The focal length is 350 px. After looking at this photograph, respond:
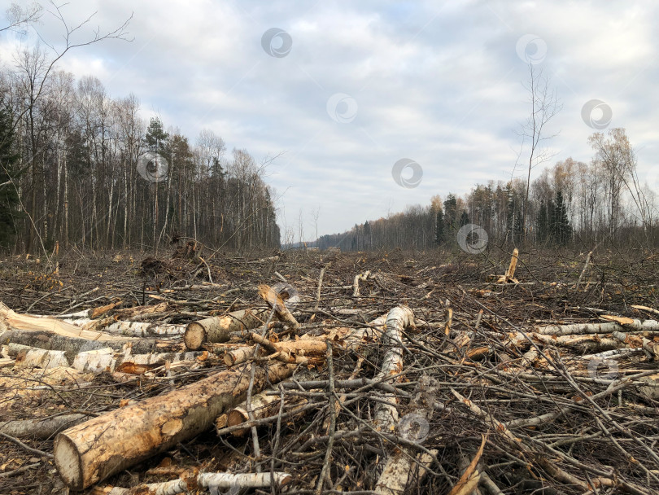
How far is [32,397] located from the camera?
338cm

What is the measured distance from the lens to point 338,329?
4012mm

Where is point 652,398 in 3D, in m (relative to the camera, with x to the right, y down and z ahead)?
(2.82, 1.32, 3.08)

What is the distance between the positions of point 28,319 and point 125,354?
2016 millimetres

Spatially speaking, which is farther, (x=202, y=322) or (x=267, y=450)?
(x=202, y=322)

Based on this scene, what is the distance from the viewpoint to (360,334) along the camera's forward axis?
3816 mm

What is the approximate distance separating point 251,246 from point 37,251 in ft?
37.0

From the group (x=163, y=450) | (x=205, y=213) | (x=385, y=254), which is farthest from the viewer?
(x=205, y=213)

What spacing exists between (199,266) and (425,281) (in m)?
5.63

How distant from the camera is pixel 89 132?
28.6 m

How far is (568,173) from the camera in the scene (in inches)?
1751

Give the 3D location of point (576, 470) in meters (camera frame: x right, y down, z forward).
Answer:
(1.44, 1.30, 2.06)

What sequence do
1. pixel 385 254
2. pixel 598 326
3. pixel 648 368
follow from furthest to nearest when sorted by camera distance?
1. pixel 385 254
2. pixel 598 326
3. pixel 648 368

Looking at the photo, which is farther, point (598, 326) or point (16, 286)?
point (16, 286)

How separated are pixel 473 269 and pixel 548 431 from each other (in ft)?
25.7

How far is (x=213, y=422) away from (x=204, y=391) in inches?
9.3

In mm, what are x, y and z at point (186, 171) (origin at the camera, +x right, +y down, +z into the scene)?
(-13828, -7367, 34188)

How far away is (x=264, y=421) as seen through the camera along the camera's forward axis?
2.25 meters

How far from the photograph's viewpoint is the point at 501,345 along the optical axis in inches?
137

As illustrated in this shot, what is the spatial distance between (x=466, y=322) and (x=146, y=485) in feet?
11.7

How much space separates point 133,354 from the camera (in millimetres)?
4188

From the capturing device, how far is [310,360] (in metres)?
3.25

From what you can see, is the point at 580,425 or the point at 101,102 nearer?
the point at 580,425
